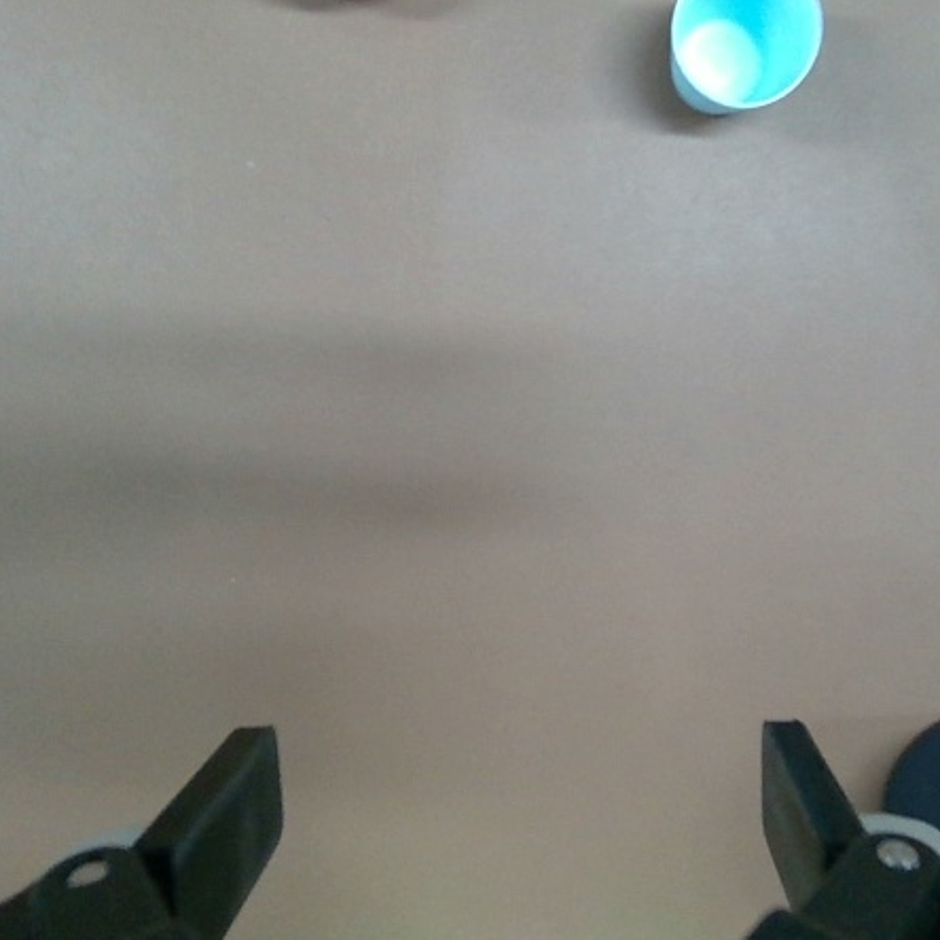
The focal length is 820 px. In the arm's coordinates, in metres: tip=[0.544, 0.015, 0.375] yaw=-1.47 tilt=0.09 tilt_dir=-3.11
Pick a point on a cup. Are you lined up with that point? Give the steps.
Cup: pixel (750, 9)
Going straight down, the gripper lands at: (559, 408)
Error right in the image ≈ 0.114 m
Error up in the image ≈ 0.235 m
Image right, in the arm's axes = (cos(yaw), sin(yaw)) = (cos(-1.47), sin(-1.47)) = (0.101, -0.995)
Image up, in the arm's axes = (-sin(yaw), cos(yaw)) = (0.995, 0.101)
Move = error right × image right + error up × image up = 0.114 × (0.101, -0.995) + 0.235 × (0.995, 0.101) = (0.245, -0.090) m
Goal = tip + move = (0.544, 0.015) + (0.245, -0.090) = (0.789, -0.075) m
Distance to move = √(0.245² + (-0.090)²) = 0.261 m
Lined up (within 0.02 m)? 0.261 ≥ 0.02, so no
